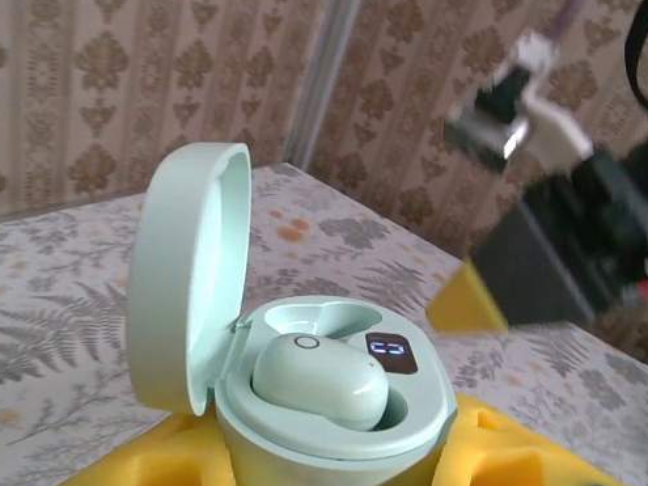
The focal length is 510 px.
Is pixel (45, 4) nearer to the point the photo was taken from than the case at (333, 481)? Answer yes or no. no
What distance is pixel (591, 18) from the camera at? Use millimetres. 691 millimetres or so.
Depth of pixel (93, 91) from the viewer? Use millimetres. Close to 594 millimetres.
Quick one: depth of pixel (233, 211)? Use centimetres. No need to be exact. 11 centimetres, roughly.
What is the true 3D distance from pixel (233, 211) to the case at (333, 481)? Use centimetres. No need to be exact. It comes to 6 centimetres.
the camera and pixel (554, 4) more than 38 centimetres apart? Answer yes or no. yes
